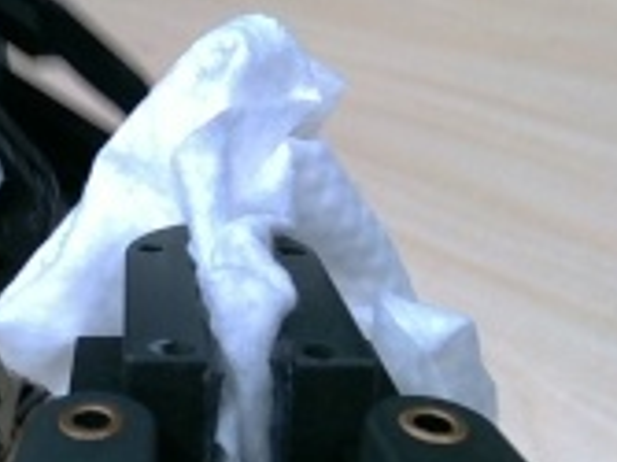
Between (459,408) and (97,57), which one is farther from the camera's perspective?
(97,57)

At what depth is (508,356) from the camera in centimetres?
23.3

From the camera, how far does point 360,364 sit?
76mm

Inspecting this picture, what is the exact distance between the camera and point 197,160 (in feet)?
0.316

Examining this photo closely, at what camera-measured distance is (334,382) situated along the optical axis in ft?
0.246

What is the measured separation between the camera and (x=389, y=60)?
360 mm

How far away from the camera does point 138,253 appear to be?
0.089m

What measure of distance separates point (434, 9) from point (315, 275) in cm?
32.0

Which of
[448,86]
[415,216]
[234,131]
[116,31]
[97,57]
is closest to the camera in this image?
[234,131]

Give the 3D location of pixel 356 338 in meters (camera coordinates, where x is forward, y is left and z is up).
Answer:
(0.080, -0.004, -0.010)

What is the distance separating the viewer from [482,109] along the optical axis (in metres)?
0.324

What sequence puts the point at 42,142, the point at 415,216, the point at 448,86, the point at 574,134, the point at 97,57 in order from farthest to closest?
the point at 448,86, the point at 574,134, the point at 415,216, the point at 97,57, the point at 42,142

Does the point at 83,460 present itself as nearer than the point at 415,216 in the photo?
Yes

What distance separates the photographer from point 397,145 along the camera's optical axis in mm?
311

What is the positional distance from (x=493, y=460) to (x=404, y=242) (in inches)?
8.11

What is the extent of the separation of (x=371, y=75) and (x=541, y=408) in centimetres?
17.4

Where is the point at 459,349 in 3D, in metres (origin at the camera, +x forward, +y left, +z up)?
(0.101, -0.017, -0.014)

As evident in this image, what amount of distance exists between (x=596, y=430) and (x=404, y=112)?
0.151m

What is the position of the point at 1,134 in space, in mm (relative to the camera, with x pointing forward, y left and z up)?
(126, 50, 16)

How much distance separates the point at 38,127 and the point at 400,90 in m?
0.217

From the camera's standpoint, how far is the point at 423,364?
0.099m

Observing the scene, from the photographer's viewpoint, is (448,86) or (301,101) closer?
(301,101)

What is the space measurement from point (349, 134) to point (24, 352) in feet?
0.784
